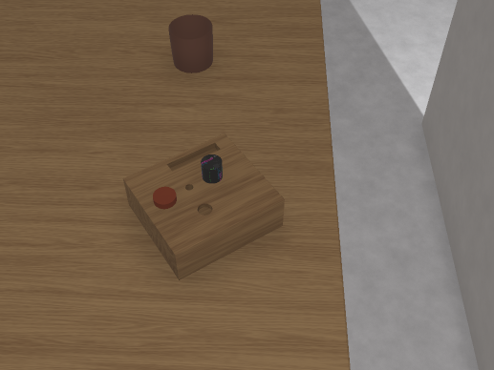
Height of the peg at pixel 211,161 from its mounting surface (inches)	0.9
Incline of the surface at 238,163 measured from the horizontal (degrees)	0
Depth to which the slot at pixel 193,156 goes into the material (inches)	0.4
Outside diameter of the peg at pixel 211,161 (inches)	1.0
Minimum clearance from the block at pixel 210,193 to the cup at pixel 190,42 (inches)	7.4
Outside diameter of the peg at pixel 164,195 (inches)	1.0
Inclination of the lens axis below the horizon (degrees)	49
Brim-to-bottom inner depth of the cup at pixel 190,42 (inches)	2.3
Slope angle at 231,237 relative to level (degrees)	90
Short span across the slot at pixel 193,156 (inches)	0.5
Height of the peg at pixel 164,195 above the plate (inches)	0.3
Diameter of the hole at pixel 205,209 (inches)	0.7
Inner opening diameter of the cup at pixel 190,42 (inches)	2.5
